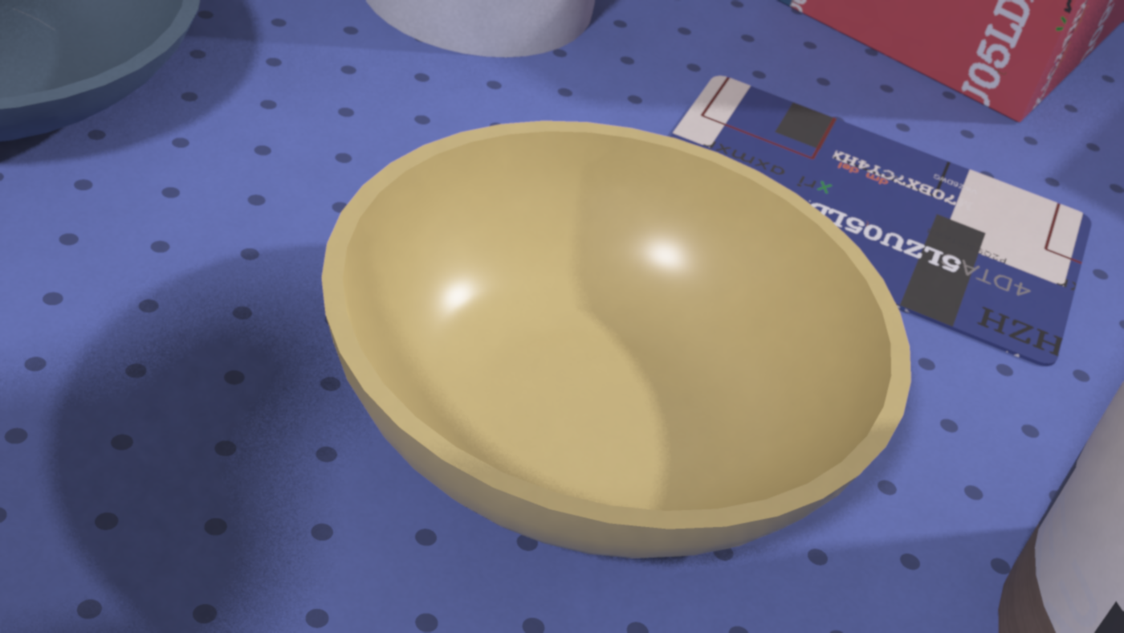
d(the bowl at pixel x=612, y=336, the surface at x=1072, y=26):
144 millimeters
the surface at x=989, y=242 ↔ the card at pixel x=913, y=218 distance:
16 millimeters
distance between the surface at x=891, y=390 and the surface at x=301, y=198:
115 millimeters
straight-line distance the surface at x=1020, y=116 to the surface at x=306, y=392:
183 millimeters
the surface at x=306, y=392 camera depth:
233 millimeters
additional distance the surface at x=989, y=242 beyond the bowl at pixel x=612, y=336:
45 millimeters
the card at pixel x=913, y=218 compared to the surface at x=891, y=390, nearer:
the surface at x=891, y=390
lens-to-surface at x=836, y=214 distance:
293 millimeters
